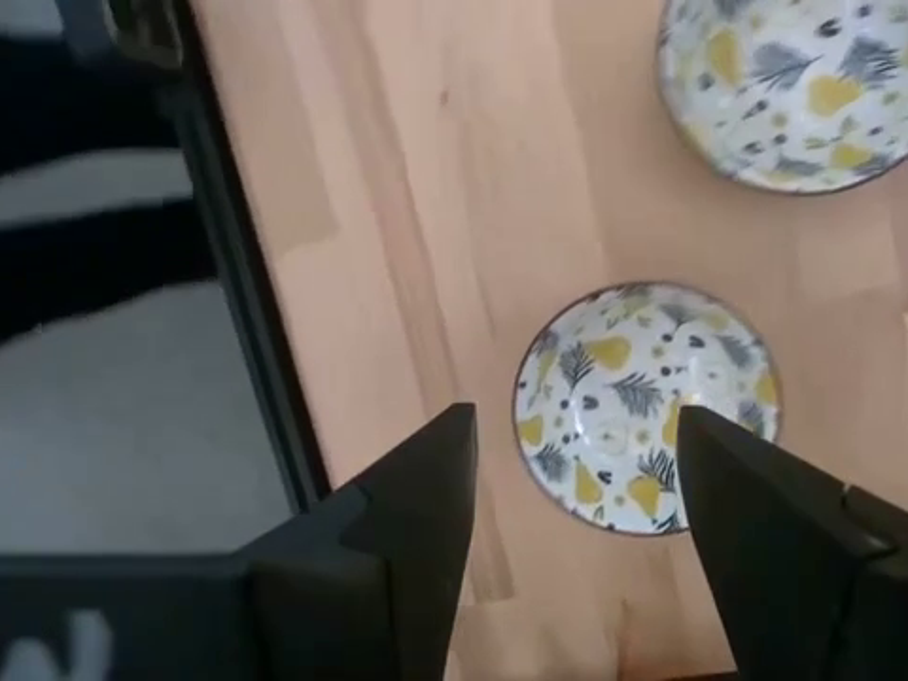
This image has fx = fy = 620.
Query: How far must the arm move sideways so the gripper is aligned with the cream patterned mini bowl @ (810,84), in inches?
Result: It's 4.9in to the right.
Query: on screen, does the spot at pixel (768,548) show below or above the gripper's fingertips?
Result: In the frame, the spot at pixel (768,548) is below the gripper's fingertips.
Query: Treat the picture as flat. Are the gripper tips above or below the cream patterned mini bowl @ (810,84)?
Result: The gripper tips appear below the cream patterned mini bowl @ (810,84) in the picture.
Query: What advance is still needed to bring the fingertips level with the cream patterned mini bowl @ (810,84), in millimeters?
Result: Close to 221mm.
